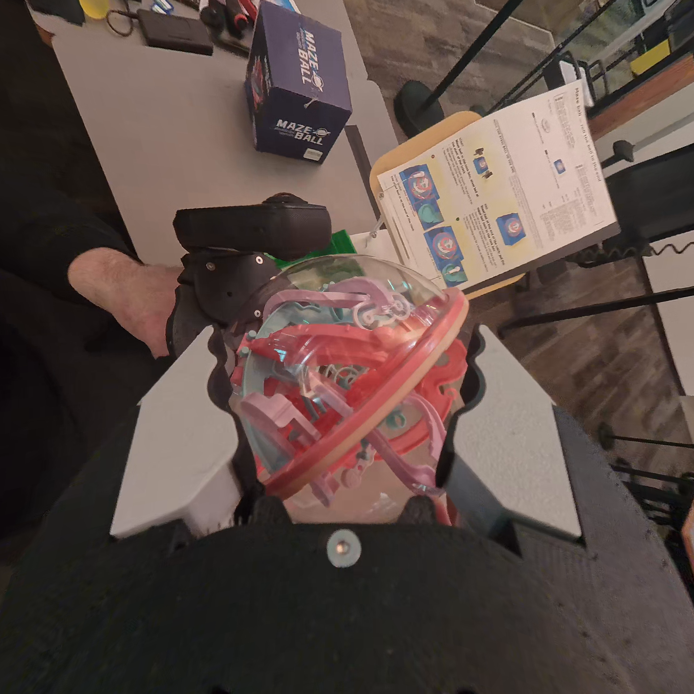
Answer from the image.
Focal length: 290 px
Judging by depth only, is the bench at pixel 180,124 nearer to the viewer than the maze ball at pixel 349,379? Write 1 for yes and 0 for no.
0
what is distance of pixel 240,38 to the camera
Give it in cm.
69 centimetres.
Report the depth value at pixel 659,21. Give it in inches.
102 inches.
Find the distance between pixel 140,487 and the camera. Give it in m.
0.06 metres.
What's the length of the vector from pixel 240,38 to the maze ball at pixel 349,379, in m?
0.96 metres.
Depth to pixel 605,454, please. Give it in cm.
263 centimetres.
